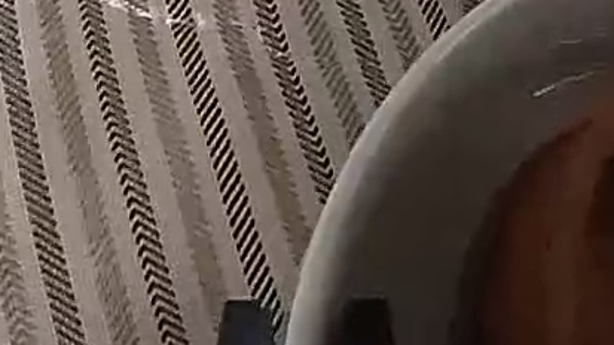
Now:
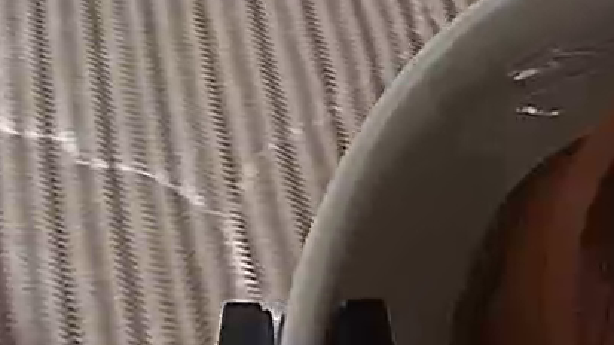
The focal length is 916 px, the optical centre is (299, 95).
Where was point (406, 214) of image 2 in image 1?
on the gripper
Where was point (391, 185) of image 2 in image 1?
on the gripper
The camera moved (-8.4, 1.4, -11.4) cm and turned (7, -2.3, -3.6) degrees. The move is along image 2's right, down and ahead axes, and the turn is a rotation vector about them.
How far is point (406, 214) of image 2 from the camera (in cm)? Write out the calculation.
Same point in image 1: it moves with the camera, so can't triangulate
Estimated depth ≈ 11.4 cm
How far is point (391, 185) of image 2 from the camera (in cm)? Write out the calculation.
Same point in image 1: it moves with the camera, so can't triangulate
Estimated depth ≈ 10.6 cm
